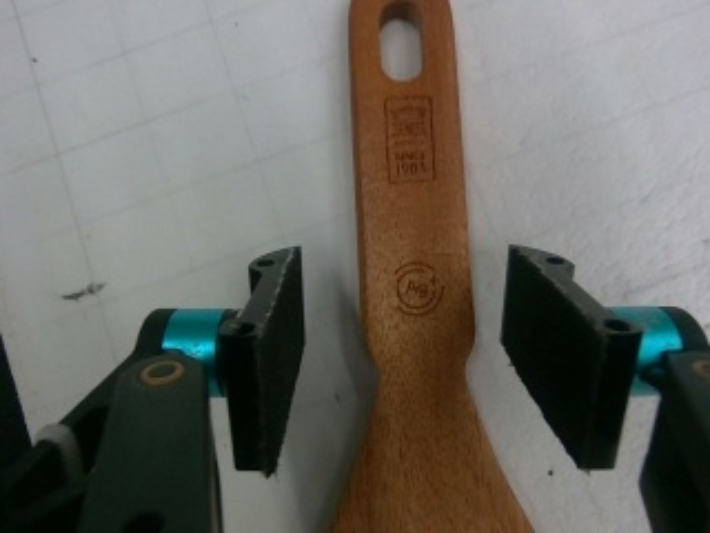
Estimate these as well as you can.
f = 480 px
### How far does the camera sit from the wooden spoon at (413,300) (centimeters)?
11

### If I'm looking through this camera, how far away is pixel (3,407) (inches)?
5

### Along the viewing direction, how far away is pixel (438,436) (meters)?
0.10

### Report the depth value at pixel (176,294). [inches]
4

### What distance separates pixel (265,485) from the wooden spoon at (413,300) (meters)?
0.05

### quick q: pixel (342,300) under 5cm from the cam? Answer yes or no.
No

